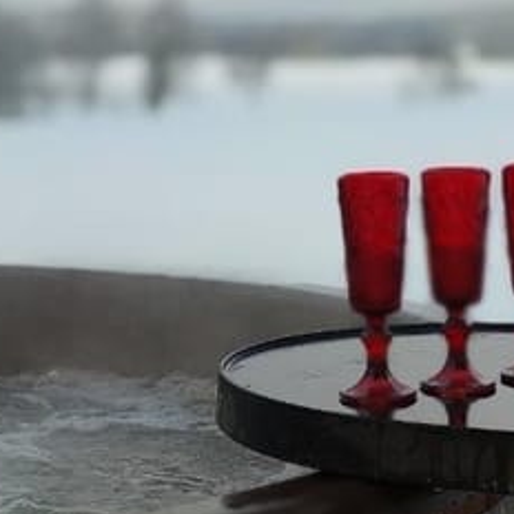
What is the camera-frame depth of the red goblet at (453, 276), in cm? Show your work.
Edges: (453, 166), (457, 414)
True span across the line of sight ≈ 24.5 cm
Span in pixels = √((457 - 453)² + (414 - 166)²) = 248 px
Focal length ≈ 1670 px
Distance from the camera = focal length × true span / span in pixels = 1670 × 24.5 / 248 = 165.0 cm
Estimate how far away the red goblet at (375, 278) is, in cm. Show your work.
Edges: (372, 171), (378, 416)
True span across the line of sight ≈ 24.2 cm
Span in pixels = √((378 - 372)² + (416 - 171)²) = 245 px
Distance from the camera = focal length × true span / span in pixels = 1670 × 24.2 / 245 = 165.0 cm
